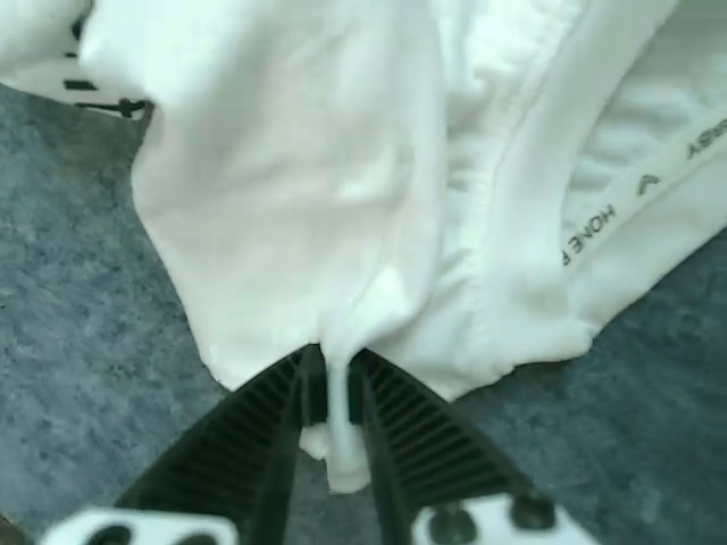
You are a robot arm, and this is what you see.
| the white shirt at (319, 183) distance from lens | 5 inches. |
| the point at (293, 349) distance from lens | 5 inches. |
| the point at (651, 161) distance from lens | 5 inches. |
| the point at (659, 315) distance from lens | 6 inches. |
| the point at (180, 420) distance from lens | 6 inches. |
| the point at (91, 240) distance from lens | 6 inches. |
